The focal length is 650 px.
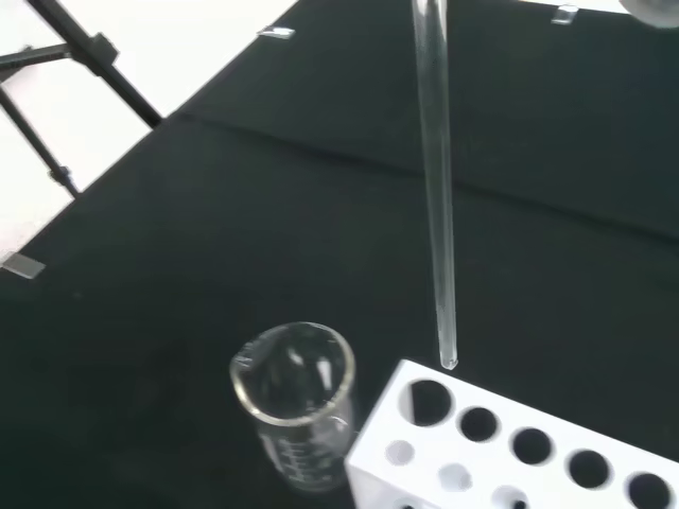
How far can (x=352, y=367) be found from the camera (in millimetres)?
375

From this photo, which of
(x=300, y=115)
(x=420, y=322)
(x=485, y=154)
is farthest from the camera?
(x=300, y=115)

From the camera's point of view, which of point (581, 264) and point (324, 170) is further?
point (324, 170)

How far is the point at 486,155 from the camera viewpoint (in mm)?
637

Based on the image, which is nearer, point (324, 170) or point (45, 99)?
point (324, 170)

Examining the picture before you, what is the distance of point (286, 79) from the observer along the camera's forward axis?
2.557 ft

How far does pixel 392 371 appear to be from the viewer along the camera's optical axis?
48.3 centimetres

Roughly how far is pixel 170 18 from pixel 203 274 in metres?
1.330

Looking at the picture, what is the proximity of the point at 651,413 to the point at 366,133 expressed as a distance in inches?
15.26

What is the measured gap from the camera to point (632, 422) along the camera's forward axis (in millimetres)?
434

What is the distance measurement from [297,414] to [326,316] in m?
0.113

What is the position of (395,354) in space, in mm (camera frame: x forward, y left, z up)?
(493, -40, -76)

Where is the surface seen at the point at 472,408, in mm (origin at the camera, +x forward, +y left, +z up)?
(363, -73, -86)

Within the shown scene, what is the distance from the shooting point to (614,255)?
0.532 metres

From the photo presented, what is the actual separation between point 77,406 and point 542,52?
0.607m

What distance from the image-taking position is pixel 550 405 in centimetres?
45.0

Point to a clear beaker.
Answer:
[296,404]

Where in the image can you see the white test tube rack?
(510, 445)

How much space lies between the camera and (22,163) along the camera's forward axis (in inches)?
75.68
